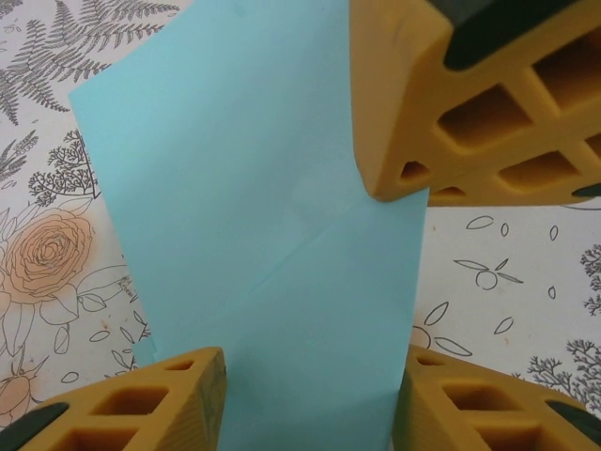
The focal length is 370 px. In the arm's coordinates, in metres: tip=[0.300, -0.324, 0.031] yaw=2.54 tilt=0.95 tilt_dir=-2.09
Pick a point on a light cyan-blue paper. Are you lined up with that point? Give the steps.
Light cyan-blue paper: pixel (264, 256)
Where the gripper would land if it went straight down: (303, 363)
Offset right in the picture: about -0.009 m
Offset up in the picture: about 0.028 m
Picture right, in the arm's axes = (cos(yaw), sin(yaw)) = (cos(2.54), sin(2.54)) = (-0.824, 0.566)
Picture up, in the arm's axes = (-sin(yaw), cos(yaw)) = (-0.566, -0.824)
Move = offset right * picture right + offset up * picture up = -0.009 * (-0.824, 0.566) + 0.028 * (-0.566, -0.824) = (-0.008, -0.028) m
Goal = tip + move = (0.300, -0.324) + (-0.008, -0.028) = (0.292, -0.352) m
Length of the move = sqrt((-0.008)^2 + (-0.028)^2) = 0.029 m
Lined up (within 0.02 m)? 0.029 >= 0.02, so no
